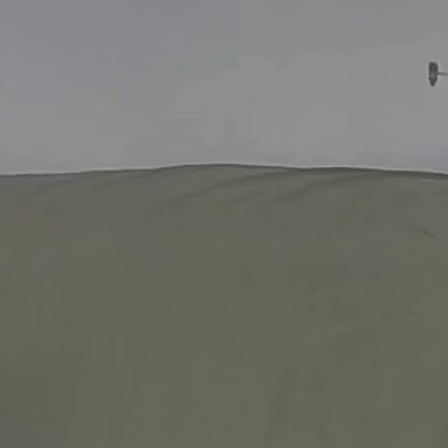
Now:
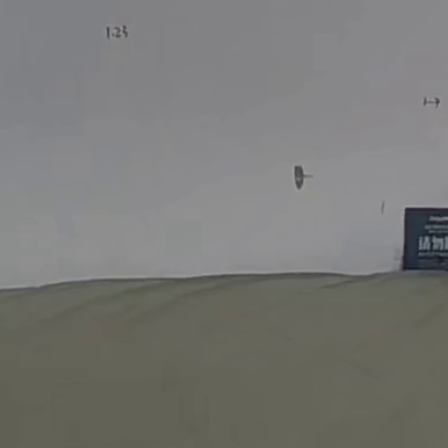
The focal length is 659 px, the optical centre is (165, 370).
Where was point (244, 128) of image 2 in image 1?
[378, 18]
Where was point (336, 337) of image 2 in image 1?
out of view
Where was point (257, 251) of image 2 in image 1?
[385, 147]
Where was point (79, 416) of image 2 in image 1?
[220, 294]
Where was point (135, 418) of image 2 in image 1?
[280, 300]
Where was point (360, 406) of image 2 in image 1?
out of view
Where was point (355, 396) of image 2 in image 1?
out of view
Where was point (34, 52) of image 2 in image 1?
out of view
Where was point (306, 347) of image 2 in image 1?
out of view
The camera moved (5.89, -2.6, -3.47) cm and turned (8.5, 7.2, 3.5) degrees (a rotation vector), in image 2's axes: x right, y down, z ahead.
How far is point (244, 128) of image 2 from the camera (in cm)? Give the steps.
Same point in image 1: (378, 18)
Lens distortion: too large to triangulate
Estimated depth ≈ 117.2 cm
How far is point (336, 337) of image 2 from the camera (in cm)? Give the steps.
Same point in image 1: out of view, so can't triangulate
Estimated depth ≈ 86.7 cm
